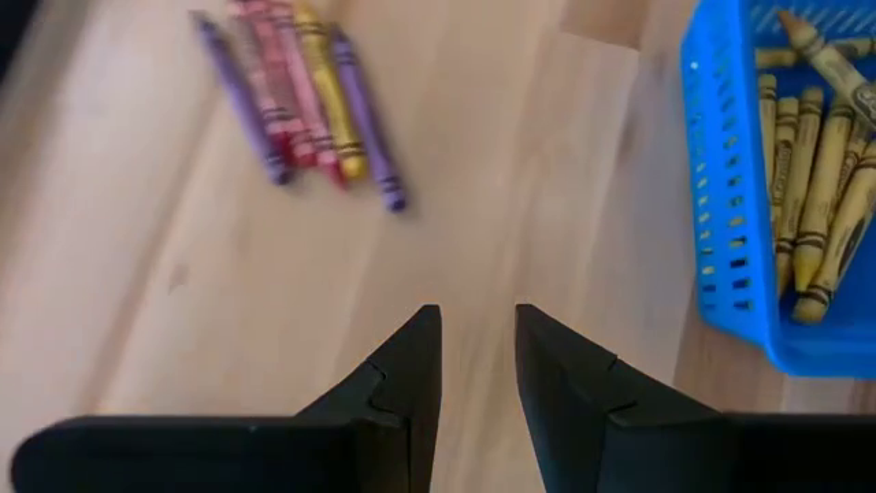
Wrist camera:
What's the along-axis gap between the gripper tips and the red crayon located at (263, 25) in centimetres?
Answer: 12.6
Gripper frame: the blue basket located at (828, 349)'s up/down offset from the tool axis in centimetres? Use signs: + is up.
Answer: -1.9
how far forward along the gripper's pointing direction is the blue basket located at (828, 349) relative to the finger tips
Use centimetres.
Answer: 1.9
Should the TCP slide left or right to align with the blue basket located at (828, 349)?
Answer: right
Q: in the end effector's frame, how should the end effector translate to align with the purple crayon located at (385, 173) in centimetres? Use signs: + is right and up.
Answer: (-3.4, 2.2)
So is the yellow crayon located at (813, 95) left of the fingers, or right of them?
Answer: right
I need to point straight at the red crayon located at (263, 25). How much left/right, how much up/down in centimetres? Use signs: + is right and up.
Answer: (-9.1, 8.3)
How far forward is the yellow crayon located at (813, 95), measured from the fingertips along where the gripper points in centimetres?
Answer: 9.9
